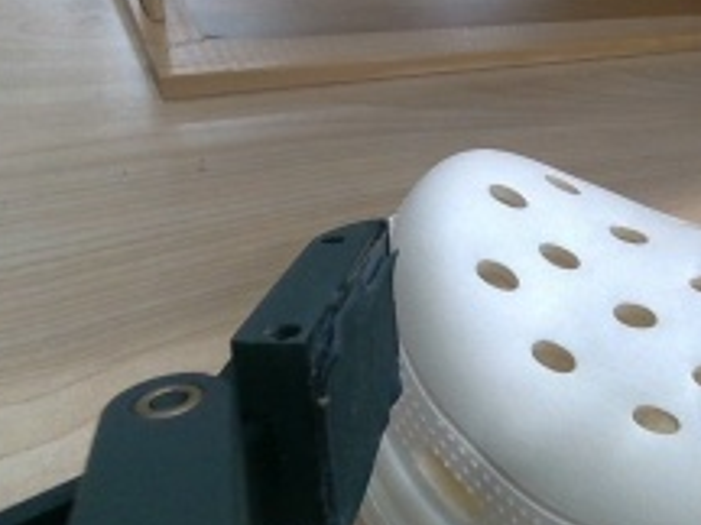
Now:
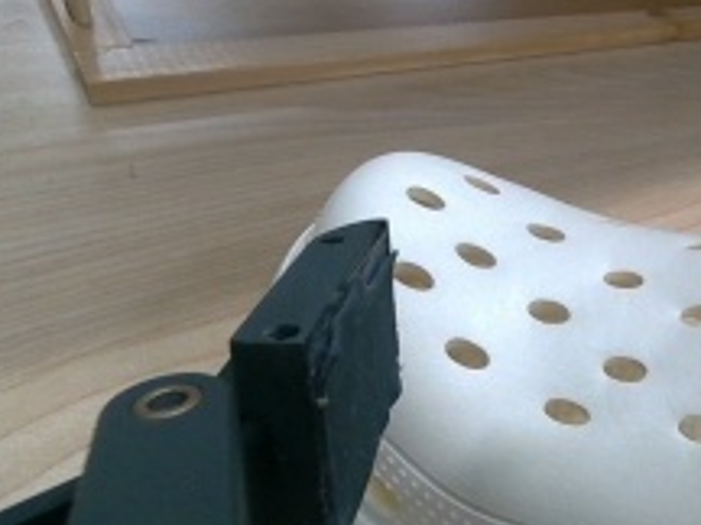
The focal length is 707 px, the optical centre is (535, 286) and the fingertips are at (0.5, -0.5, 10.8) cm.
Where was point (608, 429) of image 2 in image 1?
[700, 439]
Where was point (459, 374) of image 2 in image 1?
[545, 377]
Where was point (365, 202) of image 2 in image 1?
[445, 199]
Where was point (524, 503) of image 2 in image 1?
[610, 513]
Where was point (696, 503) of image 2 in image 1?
out of view
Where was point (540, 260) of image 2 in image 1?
[624, 263]
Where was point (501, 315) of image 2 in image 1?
[587, 318]
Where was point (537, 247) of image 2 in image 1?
[620, 250]
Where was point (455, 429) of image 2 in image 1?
[540, 433]
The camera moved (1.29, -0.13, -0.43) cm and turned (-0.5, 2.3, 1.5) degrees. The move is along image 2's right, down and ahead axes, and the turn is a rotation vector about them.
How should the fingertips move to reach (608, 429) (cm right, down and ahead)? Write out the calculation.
Match in image 1: (700, 439)
Lens distortion: small
With the camera's turn undone = (700, 439) rotated by (0.5, -2.3, -1.5) degrees = (674, 427)
Parallax in x = 674 − 608 = 66 px
Pixels from centre = 674 − 535 = 139 px
Depth = (focal length × move right − pixels from centre × move ahead) / parallax = (707 × 1.29 − 139 × (-0.43)) / 66 = (912.03 − (-59.77)) / 66 = 971.8 / 66 = 14.7 cm
Right of the camera = (x − centre x) × depth / focal length = (608 − 535) × 14.7 / 707 = 1.5 cm
Down from the camera = (y − centre y) × depth / focal length = (429 − 286) × 14.7 / 707 = 3.0 cm
From the fingertips = (right, down, depth) − fingertips = (1.5, 3.0, 14.7) − (0.5, -0.5, 10.8) = (1.0, 3.5, 3.9) cm
Is that point where the fingertips would close? no
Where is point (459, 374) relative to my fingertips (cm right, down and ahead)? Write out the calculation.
Match in image 1: (545, 377)
Lens distortion: small
With the camera's turn undone = (545, 377) rotated by (0.5, -2.3, -1.5) degrees = (519, 371)
Parallax in x = 519 − 459 = 60 px
Pixels from centre = 519 − 535 = -16 px
Depth = (focal length × move right − pixels from centre × move ahead) / parallax = (707 × 1.29 − (-16) × (-0.43)) / 60 = (912.03 − 6.88) / 60 = 905.15 / 60 = 15.1 cm
Right of the camera = (x − centre x) × depth / focal length = (459 − 535) × 15.1 / 707 = -1.6 cm
Down from the camera = (y − centre y) × depth / focal length = (374 − 286) × 15.1 / 707 = 1.9 cm
From the fingertips = (right, down, depth) − fingertips = (-1.6, 1.9, 15.1) − (0.5, -0.5, 10.8) = (-2.1, 2.4, 4.3) cm
Is that point where the fingertips would close? no
